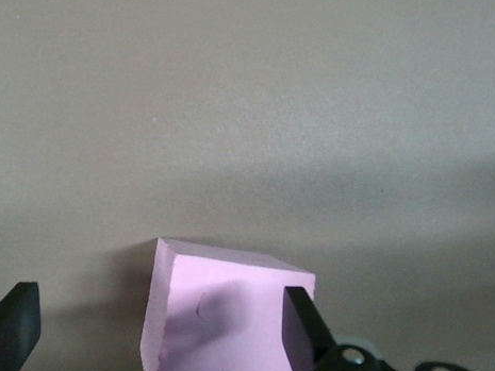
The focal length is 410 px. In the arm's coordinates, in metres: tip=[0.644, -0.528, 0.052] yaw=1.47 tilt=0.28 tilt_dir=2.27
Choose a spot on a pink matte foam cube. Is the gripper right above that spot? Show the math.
Pink matte foam cube: at (211, 337)
Spot straight below the gripper: (160, 305)
Error right in the picture: about 0.019 m
Error up in the picture: about -0.013 m
Picture right, in the arm's axes = (cos(yaw), sin(yaw)) = (cos(1.47), sin(1.47)) = (0.101, 0.995)
Picture up, in the arm's axes = (-sin(yaw), cos(yaw)) = (-0.995, 0.101)
Move = error right * picture right + error up * picture up = 0.019 * (0.101, 0.995) + (-0.013) * (-0.995, 0.101) = (0.015, 0.018) m
Goal = tip + move = (0.644, -0.528) + (0.015, 0.018) = (0.659, -0.510) m
Distance to move = sqrt(0.015^2 + 0.018^2) = 0.023 m
Lined up (within 0.02 m)? 0.023 >= 0.02, so no
